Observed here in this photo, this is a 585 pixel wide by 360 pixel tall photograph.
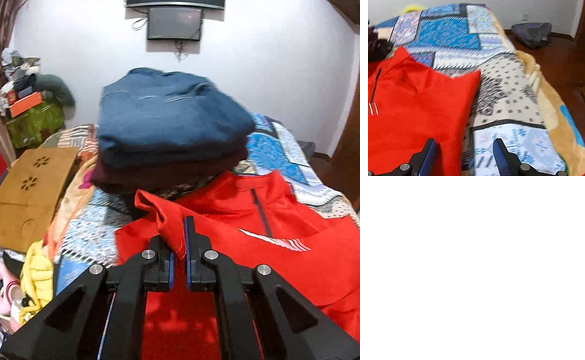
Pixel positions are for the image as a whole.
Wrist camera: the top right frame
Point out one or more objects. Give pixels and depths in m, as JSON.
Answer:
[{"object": "bed quilt", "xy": [450, 32], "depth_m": 0.500}]

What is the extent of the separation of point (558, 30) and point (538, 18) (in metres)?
0.40

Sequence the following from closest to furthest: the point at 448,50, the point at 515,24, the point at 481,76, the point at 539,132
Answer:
the point at 539,132 < the point at 481,76 < the point at 448,50 < the point at 515,24

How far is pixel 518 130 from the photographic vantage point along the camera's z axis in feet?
0.50

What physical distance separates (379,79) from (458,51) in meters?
0.24

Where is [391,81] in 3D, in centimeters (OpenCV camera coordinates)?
(-19.5, -2.4, 25.8)

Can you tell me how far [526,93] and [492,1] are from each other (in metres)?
1.36

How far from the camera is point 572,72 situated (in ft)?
3.54

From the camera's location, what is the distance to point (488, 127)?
15.6 cm

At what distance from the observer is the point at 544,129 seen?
175 millimetres

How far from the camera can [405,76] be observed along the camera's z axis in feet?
0.92

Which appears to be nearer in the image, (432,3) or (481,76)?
(481,76)

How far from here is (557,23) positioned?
4.536ft

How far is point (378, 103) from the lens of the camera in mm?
232

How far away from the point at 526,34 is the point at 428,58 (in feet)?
3.71

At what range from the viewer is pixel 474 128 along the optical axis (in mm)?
161

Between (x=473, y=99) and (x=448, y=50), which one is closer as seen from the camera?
(x=473, y=99)

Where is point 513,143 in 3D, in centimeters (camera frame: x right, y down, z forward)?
(4.4, 6.2, 13.6)
